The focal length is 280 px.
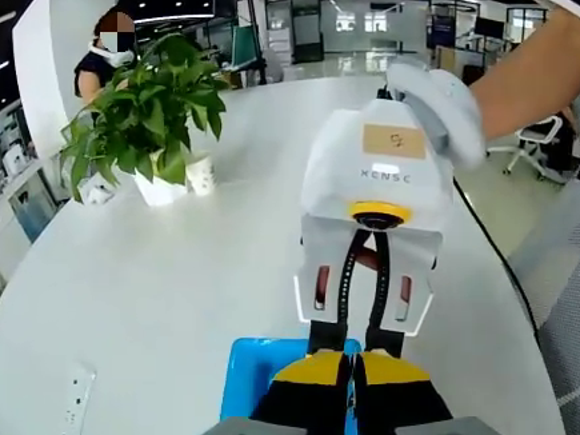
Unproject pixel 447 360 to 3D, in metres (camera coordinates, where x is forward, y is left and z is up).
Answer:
(0.231, -0.156, -0.151)

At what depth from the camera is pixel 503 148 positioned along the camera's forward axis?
6.186 ft

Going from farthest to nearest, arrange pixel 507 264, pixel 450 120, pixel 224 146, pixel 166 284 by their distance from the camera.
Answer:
pixel 224 146
pixel 166 284
pixel 507 264
pixel 450 120

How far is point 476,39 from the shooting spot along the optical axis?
11.300 feet

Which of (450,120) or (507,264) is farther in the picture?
(507,264)

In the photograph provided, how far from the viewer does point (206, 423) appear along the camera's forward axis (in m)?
0.23

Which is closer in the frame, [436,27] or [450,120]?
[450,120]

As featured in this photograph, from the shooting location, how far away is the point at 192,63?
46.2 cm

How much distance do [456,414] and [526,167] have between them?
241.7 cm

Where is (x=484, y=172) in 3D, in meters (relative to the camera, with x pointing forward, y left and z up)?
(1.725, -1.434, 0.354)

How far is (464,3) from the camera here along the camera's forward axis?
372.1 centimetres

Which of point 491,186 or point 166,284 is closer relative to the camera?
point 166,284

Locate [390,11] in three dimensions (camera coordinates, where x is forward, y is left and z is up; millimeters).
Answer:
(4435, -1796, 4325)

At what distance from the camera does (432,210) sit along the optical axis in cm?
10.3

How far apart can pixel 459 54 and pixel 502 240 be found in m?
4.13

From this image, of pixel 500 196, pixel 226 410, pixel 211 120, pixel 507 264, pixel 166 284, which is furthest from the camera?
pixel 500 196

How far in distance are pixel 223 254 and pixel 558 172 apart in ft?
8.00

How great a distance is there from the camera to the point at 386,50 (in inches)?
193.27

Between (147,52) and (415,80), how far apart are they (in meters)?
0.53

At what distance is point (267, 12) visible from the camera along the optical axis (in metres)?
5.08

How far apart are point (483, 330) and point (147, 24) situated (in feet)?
22.66

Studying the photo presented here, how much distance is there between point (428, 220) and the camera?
0.11 metres

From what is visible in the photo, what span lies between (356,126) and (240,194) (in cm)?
47.0
